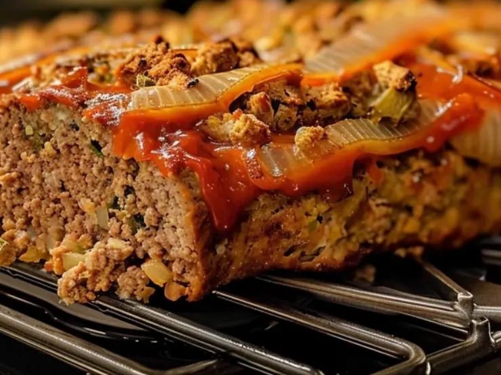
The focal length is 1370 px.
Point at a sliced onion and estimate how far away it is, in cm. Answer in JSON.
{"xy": [348, 140], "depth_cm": 40.2}
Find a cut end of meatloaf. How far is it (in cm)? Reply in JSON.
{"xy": [91, 207], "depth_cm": 39.0}
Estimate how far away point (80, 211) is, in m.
0.395
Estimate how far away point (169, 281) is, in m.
0.379
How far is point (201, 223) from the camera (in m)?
0.372
